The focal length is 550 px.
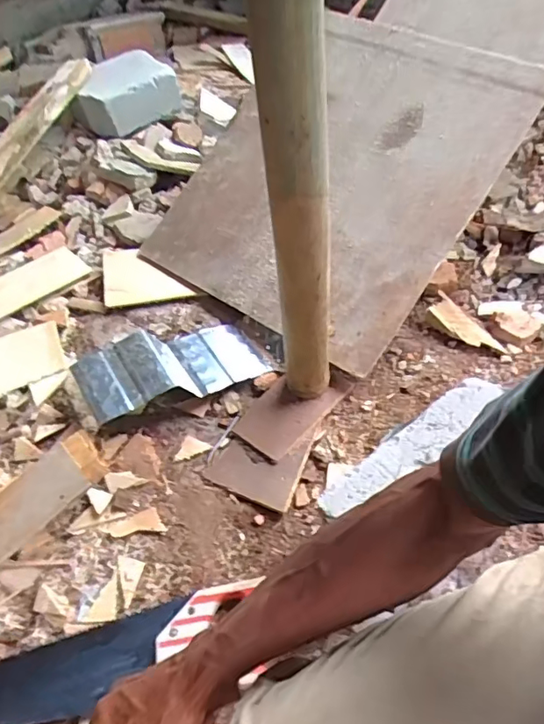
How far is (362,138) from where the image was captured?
1.040m

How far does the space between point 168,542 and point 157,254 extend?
537mm

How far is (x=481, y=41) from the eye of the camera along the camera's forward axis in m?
0.916

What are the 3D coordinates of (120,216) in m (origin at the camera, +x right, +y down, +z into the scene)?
(-0.309, -0.297, 1.133)

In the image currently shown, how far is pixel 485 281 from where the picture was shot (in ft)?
3.733

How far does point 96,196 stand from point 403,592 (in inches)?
40.92

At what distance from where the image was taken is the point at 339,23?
0.977 metres

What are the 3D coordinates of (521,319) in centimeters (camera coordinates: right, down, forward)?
(46.0, -7.8, 102.1)

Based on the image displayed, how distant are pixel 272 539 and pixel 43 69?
143.6cm

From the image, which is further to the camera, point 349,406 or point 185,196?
point 185,196

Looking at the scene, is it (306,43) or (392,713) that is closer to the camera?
(392,713)

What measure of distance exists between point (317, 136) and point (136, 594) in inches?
22.78

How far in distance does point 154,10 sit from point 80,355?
4.751ft

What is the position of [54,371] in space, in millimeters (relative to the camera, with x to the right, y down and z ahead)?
(-348, 15, 890)

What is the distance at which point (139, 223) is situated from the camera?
44.15 inches

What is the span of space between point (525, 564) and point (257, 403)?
1.582ft

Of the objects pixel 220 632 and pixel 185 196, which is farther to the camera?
pixel 185 196

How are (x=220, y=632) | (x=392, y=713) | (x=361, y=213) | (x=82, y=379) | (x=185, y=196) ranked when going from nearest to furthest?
(x=392, y=713), (x=220, y=632), (x=82, y=379), (x=361, y=213), (x=185, y=196)

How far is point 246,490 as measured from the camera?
2.570ft

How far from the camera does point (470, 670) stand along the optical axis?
1.189ft

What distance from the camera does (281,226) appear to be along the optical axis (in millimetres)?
619

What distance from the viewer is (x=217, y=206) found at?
1.029 meters

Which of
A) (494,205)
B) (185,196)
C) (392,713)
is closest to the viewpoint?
(392,713)
